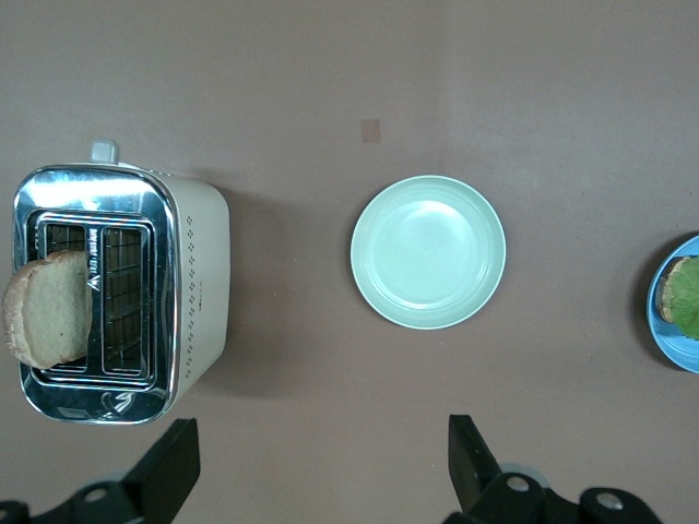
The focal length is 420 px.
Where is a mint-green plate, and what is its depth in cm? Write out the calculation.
Pixel: (428, 239)
Edges: (351, 252), (505, 252)
Apparent size = 505 - 351 = 154 px
Physical size: about 19.9 cm
Depth = focal length * physical size / apparent size = 420 * 19.9 / 154 = 54.3 cm
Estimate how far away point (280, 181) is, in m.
0.554
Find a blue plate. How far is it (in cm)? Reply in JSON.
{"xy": [680, 348], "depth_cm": 56.8}
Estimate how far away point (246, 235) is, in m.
0.562
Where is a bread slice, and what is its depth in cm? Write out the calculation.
Pixel: (47, 300)
Edges: (41, 260), (55, 363)
Apparent size = sqrt((55 - 41)^2 + (363 - 260)^2) = 104 px
Physical size: about 9.5 cm
Depth = focal length * physical size / apparent size = 420 * 9.5 / 104 = 38.4 cm
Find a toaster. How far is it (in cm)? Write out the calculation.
Pixel: (149, 228)
Edges: (121, 163), (121, 424)
Apparent size = 424 - 163 = 261 px
Physical size: about 24.9 cm
Depth = focal length * physical size / apparent size = 420 * 24.9 / 261 = 40.1 cm
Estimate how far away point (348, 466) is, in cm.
60.4
